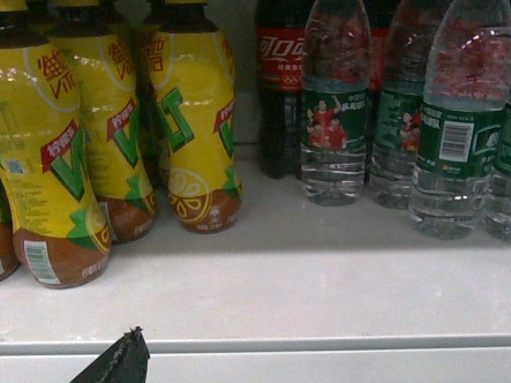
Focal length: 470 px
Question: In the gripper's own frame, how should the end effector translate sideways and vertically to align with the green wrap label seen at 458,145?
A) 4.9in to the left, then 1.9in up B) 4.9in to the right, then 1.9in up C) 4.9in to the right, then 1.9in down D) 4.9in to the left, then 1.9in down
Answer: C

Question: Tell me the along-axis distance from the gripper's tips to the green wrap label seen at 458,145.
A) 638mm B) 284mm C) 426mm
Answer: B

